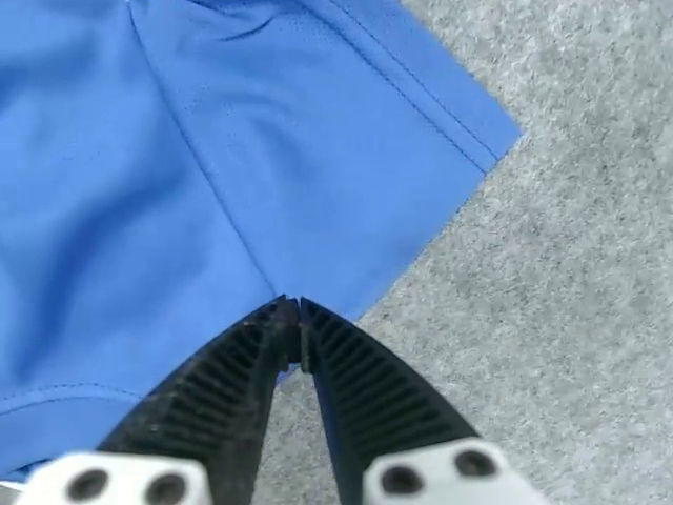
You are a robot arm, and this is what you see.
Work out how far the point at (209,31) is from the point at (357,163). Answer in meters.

Roughly 0.064 m

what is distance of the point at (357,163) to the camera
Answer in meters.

Roughly 0.171 m

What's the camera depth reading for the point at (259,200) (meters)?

Roughly 0.166 m

